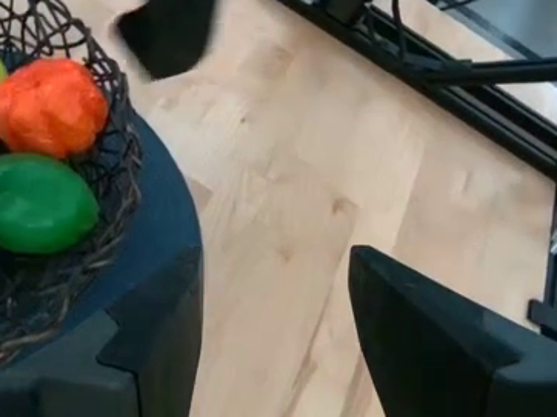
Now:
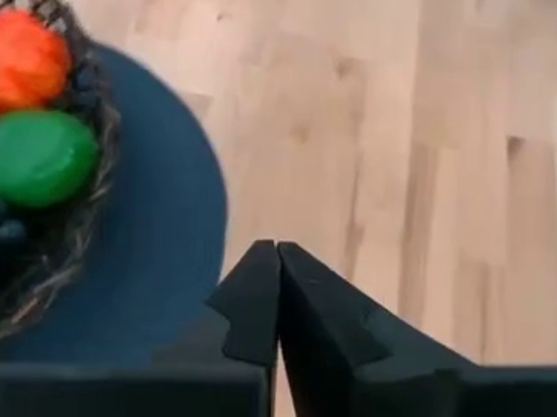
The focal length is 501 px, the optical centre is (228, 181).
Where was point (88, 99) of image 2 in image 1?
[106, 160]
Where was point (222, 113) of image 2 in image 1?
[218, 210]
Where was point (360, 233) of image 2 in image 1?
[312, 369]
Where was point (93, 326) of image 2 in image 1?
hidden
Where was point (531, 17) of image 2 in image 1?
[506, 212]
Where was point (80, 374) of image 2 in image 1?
on the gripper
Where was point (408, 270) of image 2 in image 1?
out of view
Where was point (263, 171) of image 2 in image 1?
[241, 278]
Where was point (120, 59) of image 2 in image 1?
[141, 128]
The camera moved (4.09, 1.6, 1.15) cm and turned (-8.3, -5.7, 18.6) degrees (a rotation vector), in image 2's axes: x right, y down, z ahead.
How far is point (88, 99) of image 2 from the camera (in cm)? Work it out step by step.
In image 1: (106, 160)
Lens distortion: small
Without the rotation = (106, 160) rotated by (8.3, 5.7, -18.6) degrees = (144, 121)
Disparity in x = 144 − 88 = 56 px
Pixels from centre = 144 − 228 = -84 px
Depth = (focal length × move right − pixels from centre × move ahead) / disparity = (501 × 4.09 − (-84) × 1.15) / 56 = (2049.09 − (-96.6)) / 56 = 2145.69 / 56 = 38.3 cm
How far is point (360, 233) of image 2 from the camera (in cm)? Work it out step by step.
In image 1: (312, 369)
Lens distortion: small
Without the rotation = (312, 369) rotated by (8.3, 5.7, -18.6) degrees = (403, 251)
Disparity in x = 403 − 360 = 43 px
Pixels from centre = 403 − 228 = 175 px
Depth = (focal length × move right − pixels from centre × move ahead) / disparity = (501 × 4.09 − 175 × 1.15) / 43 = (2049.09 − 201.25) / 43 = 1847.84 / 43 = 43.0 cm
